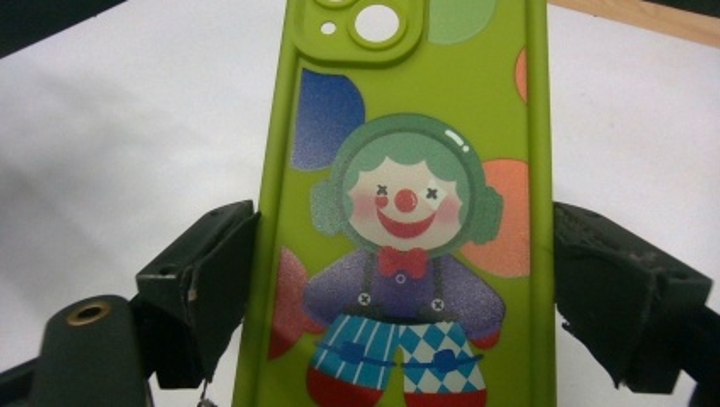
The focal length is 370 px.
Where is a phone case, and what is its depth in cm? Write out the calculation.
Location: (401, 309)
Edges: (260, 203), (551, 203)
Apparent size = 551 − 260 = 291 px
Actual size ≈ 6.6 cm
Depth = focal length × actual size ÷ apparent size = 370 × 6.6 ÷ 291 = 8.4 cm
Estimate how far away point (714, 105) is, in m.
0.255
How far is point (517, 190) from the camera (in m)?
0.084
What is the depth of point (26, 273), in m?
0.202
